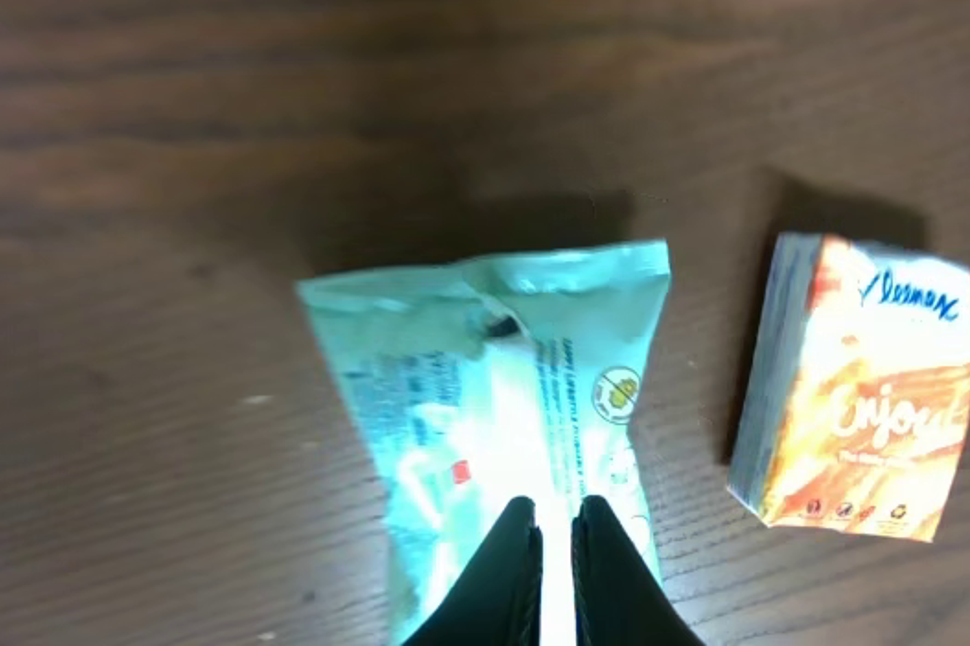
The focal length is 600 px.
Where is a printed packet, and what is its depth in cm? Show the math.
Location: (875, 308)
Edge pixels: (833, 528), (888, 247)
Size in pixels = sqrt((888 - 833)^2 + (528 - 247)^2) = 286 px
Real size ≈ 7.0 cm
Distance from the camera = focal length * real size / size in pixels = 600 * 7.0 / 286 = 14.7 cm
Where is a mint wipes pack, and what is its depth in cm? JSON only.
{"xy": [486, 348], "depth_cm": 13.0}
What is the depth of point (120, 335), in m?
0.148
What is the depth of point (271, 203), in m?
0.148
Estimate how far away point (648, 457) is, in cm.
17.1
